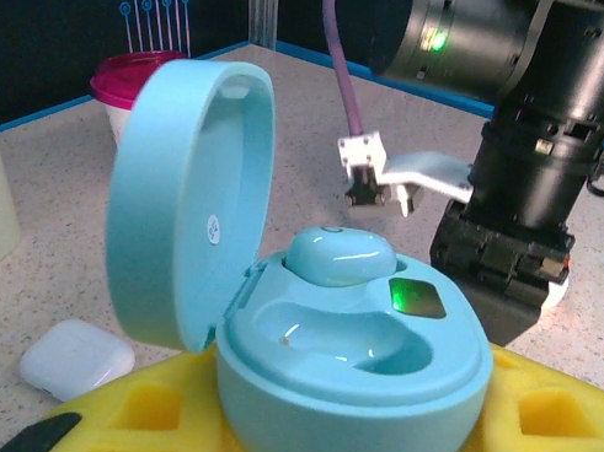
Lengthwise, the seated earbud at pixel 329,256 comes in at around two centimetres.
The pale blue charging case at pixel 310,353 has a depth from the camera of six centimetres.
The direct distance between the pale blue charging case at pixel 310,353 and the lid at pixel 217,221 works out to four centimetres.
